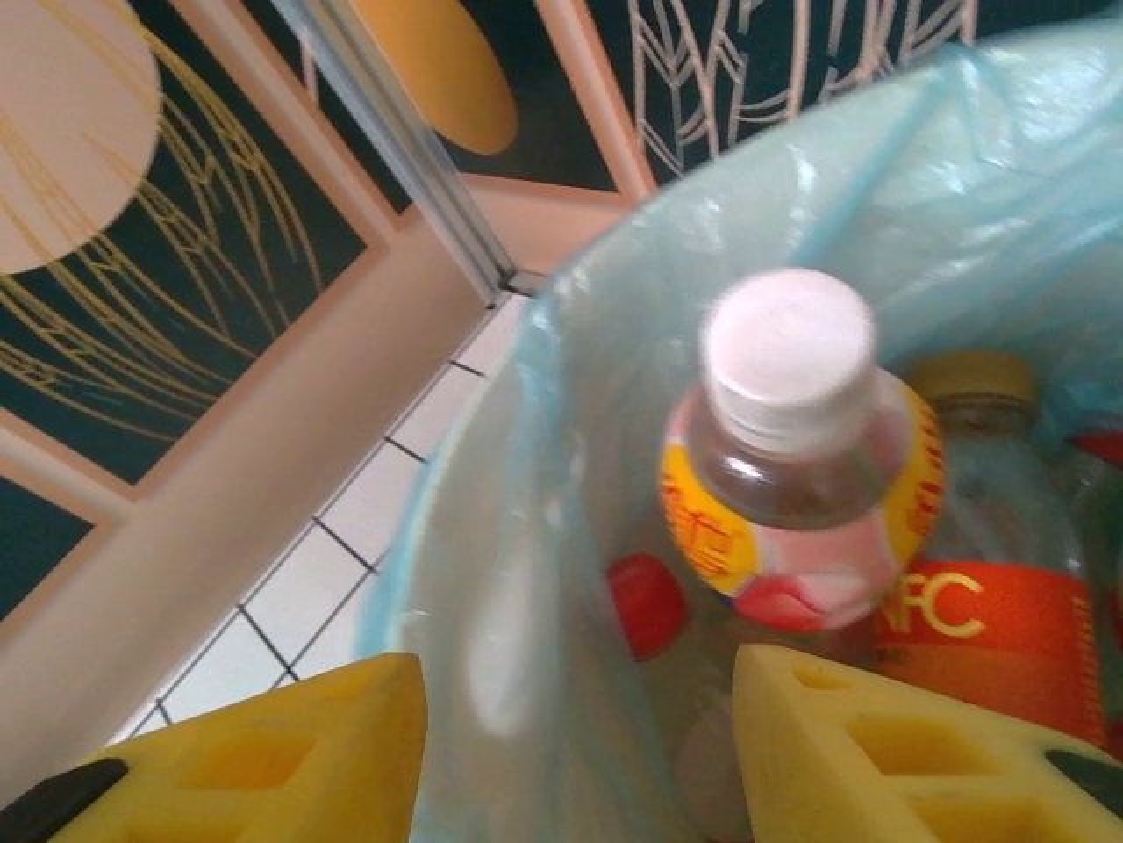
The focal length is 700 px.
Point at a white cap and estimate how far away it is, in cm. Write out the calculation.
Pixel: (790, 341)
Endpoints: (789, 269), (789, 453)
Apparent span = 453 - 269 = 184 px
Actual span ≈ 3.4 cm
Depth = focal length · actual span / apparent span = 700 · 3.4 / 184 = 12.9 cm
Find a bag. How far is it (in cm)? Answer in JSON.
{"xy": [953, 188], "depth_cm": 19.1}
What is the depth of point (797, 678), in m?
0.08
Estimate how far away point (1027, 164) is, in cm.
18.1
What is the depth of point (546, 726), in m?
0.16
